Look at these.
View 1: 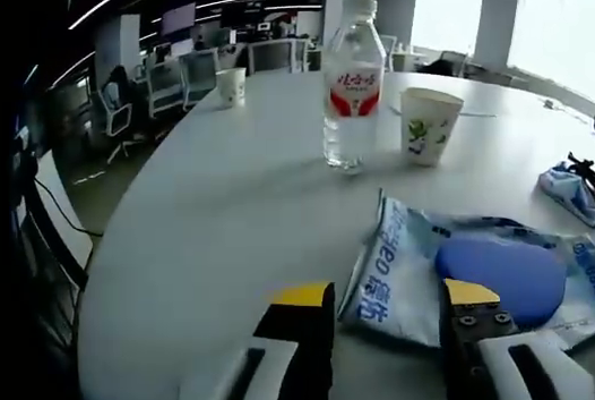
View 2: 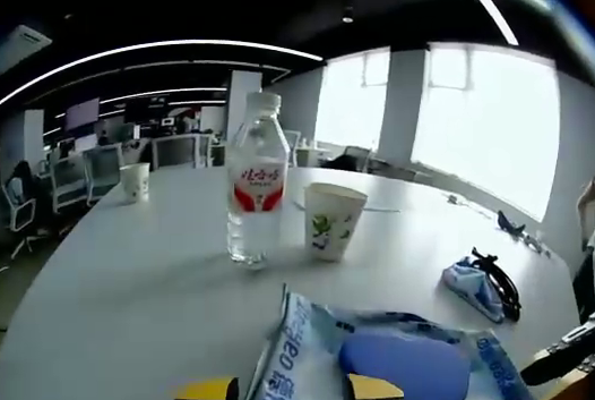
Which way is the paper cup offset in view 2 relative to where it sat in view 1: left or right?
left

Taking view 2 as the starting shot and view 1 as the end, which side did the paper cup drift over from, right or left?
left

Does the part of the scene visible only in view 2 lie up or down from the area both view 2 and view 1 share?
up

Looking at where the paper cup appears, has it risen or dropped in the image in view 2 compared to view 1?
dropped

